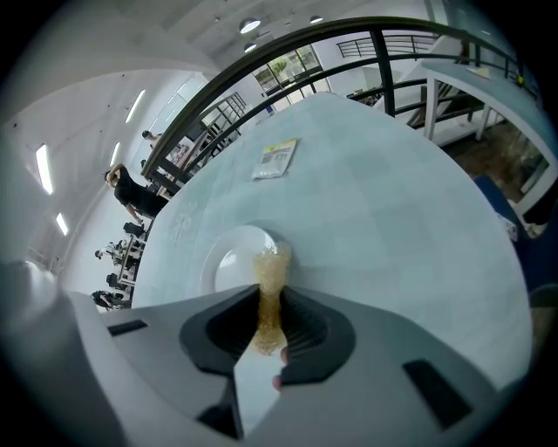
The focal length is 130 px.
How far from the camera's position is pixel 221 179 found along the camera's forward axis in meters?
0.37

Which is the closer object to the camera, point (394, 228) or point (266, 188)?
point (394, 228)

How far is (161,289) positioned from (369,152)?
59.2cm

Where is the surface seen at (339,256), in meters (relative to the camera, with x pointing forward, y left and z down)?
(0.124, -0.068, 0.036)

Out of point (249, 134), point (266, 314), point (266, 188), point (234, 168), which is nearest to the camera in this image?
point (266, 314)

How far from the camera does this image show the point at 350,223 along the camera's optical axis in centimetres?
13.3

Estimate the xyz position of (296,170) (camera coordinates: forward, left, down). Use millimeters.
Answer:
(213, -38, -86)

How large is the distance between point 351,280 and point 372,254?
33 mm

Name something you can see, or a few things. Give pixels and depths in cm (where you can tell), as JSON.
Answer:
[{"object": "white plate", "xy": [228, 258], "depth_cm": 20.3}, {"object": "sponge", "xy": [269, 278]}]

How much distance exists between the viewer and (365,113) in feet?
0.62

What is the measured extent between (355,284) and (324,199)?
105mm

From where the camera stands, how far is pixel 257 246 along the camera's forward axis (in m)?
0.18

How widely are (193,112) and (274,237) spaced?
28.52 inches

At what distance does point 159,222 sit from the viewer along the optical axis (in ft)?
2.13

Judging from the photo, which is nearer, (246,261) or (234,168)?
(246,261)

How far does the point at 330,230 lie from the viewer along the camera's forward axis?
5.56 inches

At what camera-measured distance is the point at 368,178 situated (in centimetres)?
14.1

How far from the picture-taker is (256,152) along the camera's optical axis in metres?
0.33
